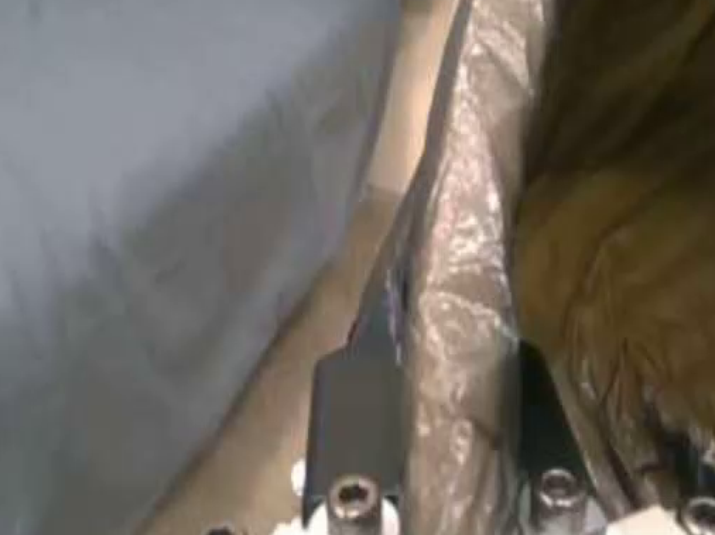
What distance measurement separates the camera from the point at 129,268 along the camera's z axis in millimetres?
462

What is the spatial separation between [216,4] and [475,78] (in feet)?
2.128

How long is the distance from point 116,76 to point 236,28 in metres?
0.141

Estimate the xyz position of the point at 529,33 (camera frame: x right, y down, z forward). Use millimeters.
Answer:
(29, -30, 121)

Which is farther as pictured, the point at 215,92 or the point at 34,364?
the point at 215,92

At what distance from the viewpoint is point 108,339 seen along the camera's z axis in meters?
0.447

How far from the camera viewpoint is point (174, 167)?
0.511 meters

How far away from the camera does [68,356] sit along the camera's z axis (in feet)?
1.363

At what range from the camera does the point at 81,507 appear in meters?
0.450

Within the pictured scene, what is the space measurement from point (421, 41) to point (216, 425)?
0.566 metres

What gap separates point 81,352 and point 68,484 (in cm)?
6.5

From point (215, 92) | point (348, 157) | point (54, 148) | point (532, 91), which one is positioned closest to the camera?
point (532, 91)

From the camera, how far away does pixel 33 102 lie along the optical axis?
0.536 m

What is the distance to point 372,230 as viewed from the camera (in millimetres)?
1038

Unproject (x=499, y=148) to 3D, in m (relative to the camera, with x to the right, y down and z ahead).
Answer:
(0.023, -0.014, 0.116)

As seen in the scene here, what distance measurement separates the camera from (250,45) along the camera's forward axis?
664 mm

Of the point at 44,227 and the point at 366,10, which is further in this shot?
the point at 366,10

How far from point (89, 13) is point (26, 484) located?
15.64 inches

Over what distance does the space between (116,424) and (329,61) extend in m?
0.377

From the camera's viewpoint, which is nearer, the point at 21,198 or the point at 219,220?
the point at 21,198

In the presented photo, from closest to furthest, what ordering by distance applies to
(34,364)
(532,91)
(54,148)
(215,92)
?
(532,91) < (34,364) < (54,148) < (215,92)

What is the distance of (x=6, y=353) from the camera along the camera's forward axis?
37.7 centimetres

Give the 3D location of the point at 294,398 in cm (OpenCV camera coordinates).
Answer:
(-7.0, 11.2, 78.7)
